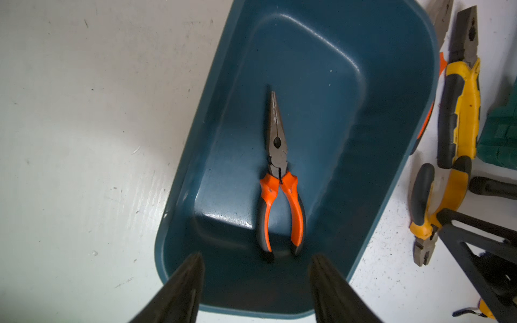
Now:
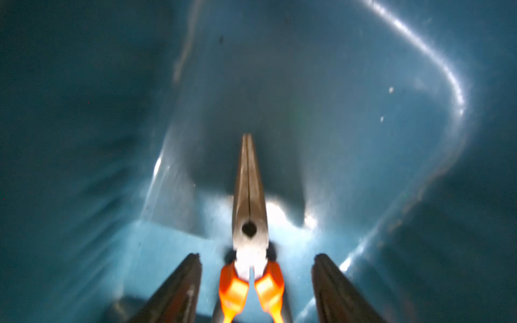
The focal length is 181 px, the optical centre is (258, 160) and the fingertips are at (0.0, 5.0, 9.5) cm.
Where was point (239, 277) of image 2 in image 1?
[273, 175]
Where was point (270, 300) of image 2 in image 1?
[291, 186]
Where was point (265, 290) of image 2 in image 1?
[288, 180]
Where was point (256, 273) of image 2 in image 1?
[281, 172]
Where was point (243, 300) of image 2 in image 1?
[277, 188]
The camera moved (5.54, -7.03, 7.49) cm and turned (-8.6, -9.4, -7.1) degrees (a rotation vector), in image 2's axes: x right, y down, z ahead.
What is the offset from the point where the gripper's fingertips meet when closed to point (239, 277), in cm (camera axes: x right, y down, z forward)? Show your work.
Match in image 1: (273, 175)
Lens distortion: small
Corrected for the turn = (273, 175) rotated by (8.6, 9.4, 7.1) degrees = (303, 151)
Shift in y = 151 - 277 = -126 px
Pixels from centre = 151 - 160 = -9 px
Depth = (focal length * move down - pixels from centre * move ahead) / shift = (181 * (-7.03) - (-9) * 7.49) / (-126) = (-1272.43 - (-67.41)) / (-126) = -1205.02 / (-126) = 9.6 cm
Right of the camera: about -1.0 cm
Down from the camera: about 5.8 cm
Offset = (right, down, depth) - fingertips = (-1.0, 5.8, 9.6) - (0.0, 5.0, 9.5) = (-1.0, 0.8, 0.1) cm
Between the fingers? yes
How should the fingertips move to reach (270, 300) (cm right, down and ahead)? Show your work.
Match in image 1: (291, 186)
Lens distortion: small
Corrected for the turn = (291, 186) rotated by (8.6, 9.4, 7.1) degrees = (320, 165)
Shift in y = 165 - 300 = -135 px
Pixels from centre = 165 - 160 = 5 px
Depth = (focal length * move down - pixels from centre * move ahead) / shift = (181 * (-7.03) - 5 * 7.49) / (-135) = (-1272.43 - 37.45) / (-135) = -1309.88 / (-135) = 9.7 cm
Right of the camera: about 0.7 cm
Down from the camera: about 7.1 cm
Offset = (right, down, depth) - fingertips = (0.7, 7.1, 9.7) - (0.0, 5.0, 9.5) = (0.7, 2.1, 0.2) cm
Between the fingers? no
